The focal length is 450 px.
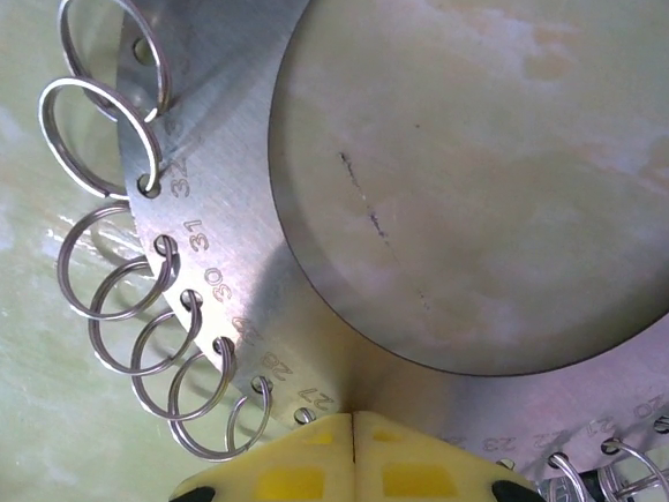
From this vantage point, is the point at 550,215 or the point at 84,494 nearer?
the point at 550,215

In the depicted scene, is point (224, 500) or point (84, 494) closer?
point (224, 500)

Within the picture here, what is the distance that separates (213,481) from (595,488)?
0.295 ft

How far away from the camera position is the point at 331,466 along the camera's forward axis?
0.224 feet

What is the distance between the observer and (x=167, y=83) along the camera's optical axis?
79 millimetres

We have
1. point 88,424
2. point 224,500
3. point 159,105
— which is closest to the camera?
point 224,500

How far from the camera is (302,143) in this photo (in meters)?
0.084

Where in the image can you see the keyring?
(153, 158)

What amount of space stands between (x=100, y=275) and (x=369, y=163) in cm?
6.0

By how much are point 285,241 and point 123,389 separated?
0.054 m

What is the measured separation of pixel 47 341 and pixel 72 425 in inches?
0.90

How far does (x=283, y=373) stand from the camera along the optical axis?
9.8 centimetres

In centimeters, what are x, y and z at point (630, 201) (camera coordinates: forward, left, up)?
(8.3, -5.6, 0.9)

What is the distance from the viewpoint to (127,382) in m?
0.103

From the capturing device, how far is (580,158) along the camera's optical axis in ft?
0.267

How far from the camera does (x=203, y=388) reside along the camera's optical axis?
10.2cm

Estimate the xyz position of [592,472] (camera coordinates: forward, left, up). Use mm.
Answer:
(101, -60, -52)

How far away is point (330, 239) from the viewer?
8.9 centimetres
